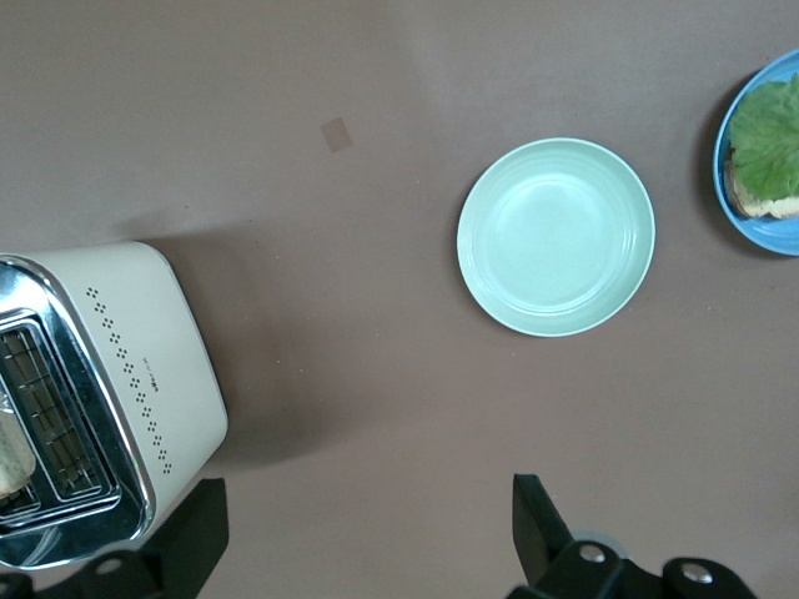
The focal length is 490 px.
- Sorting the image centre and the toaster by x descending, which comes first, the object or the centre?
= the centre
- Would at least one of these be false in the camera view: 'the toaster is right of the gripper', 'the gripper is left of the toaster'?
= yes
